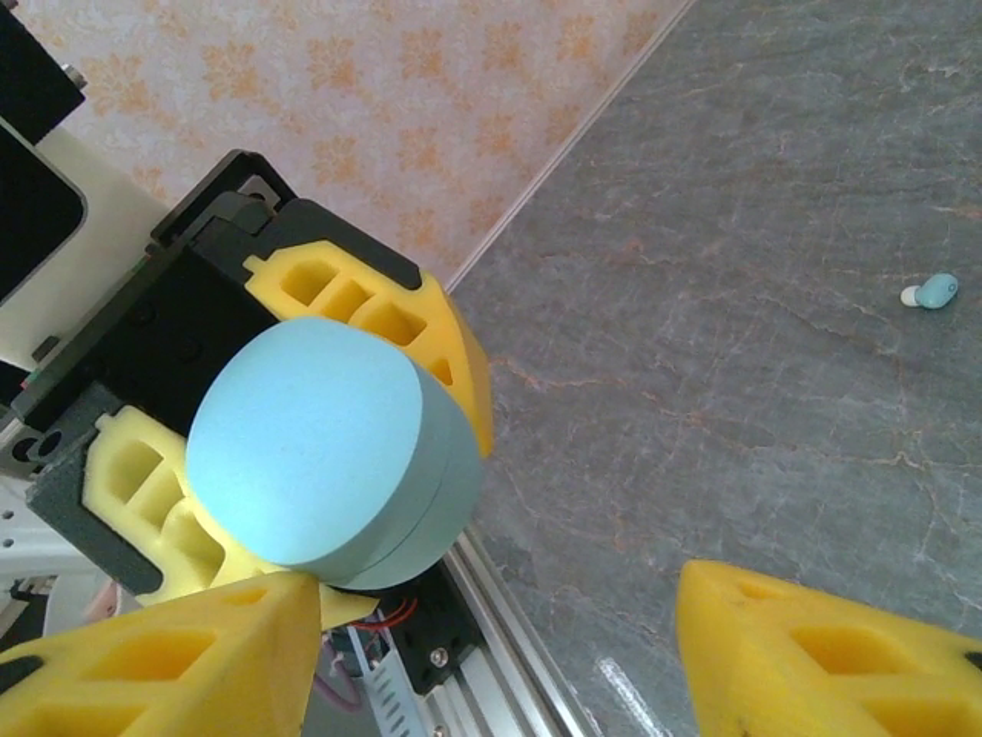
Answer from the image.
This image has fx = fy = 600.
In a 1x2 grid whose cells are indexed by decreasing x, which cell contains the case at (315, 446), column 0 or column 1? Answer: column 1
Suppose the image is mirrored so that its left and right trade places. Is the case at (315, 446) then on the left or right side? Answer: right
